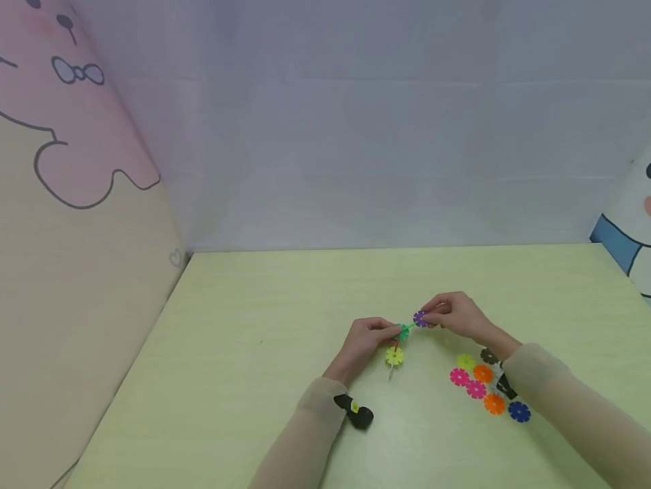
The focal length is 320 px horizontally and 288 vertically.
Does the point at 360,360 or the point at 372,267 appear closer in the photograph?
the point at 360,360

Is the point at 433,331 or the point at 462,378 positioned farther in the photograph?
the point at 433,331

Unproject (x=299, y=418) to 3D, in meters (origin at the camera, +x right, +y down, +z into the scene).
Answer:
(-0.034, 0.264, 0.454)

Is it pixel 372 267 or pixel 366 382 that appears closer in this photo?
pixel 366 382

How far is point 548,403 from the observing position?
373mm

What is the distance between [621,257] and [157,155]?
99.0 cm

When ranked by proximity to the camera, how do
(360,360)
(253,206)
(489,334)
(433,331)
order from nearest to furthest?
(489,334) < (360,360) < (433,331) < (253,206)

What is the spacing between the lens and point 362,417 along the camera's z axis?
0.494 m

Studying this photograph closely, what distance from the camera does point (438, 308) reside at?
560 mm

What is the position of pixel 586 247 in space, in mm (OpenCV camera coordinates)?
(606, 8, 683)

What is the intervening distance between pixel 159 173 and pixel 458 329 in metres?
0.667

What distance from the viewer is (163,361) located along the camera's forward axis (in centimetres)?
65.1

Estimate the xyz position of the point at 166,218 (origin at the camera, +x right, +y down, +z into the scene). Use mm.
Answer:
(-343, -62, 758)

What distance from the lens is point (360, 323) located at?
0.569 metres

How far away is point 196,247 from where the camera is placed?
2.758 feet

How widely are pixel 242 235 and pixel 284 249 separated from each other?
103 mm

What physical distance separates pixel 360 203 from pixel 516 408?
1.574ft

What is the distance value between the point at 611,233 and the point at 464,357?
0.466m

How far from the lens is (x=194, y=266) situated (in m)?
0.812

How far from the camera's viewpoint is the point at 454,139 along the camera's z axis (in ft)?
1.939

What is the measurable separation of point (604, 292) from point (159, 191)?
957 millimetres

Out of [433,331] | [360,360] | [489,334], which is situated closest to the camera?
[489,334]

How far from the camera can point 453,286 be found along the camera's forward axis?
2.231 ft
